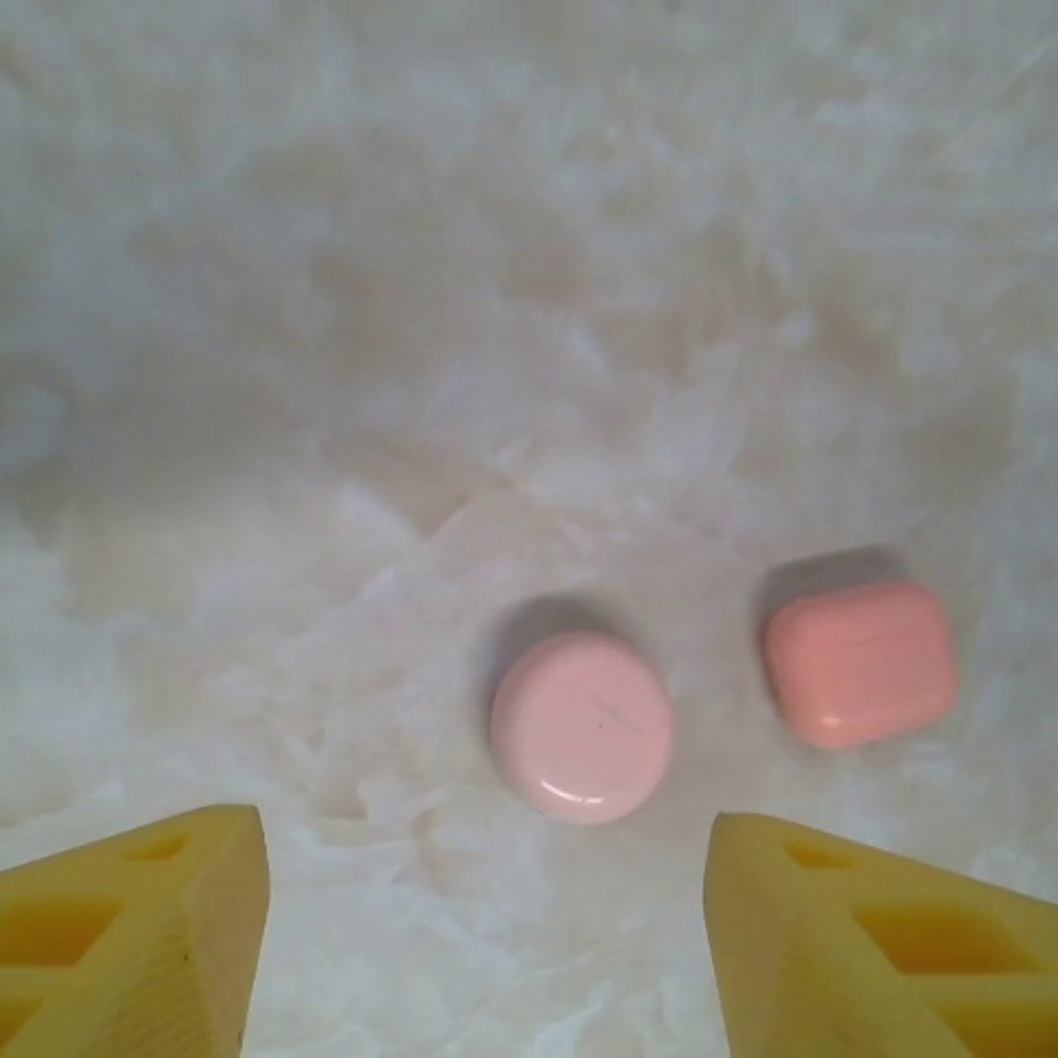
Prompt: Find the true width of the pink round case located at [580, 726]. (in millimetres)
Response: 49 millimetres

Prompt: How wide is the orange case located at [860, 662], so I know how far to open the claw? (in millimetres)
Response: 58 millimetres

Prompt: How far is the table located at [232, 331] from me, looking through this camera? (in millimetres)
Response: 236 millimetres

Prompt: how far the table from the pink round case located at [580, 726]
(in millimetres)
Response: 140 millimetres

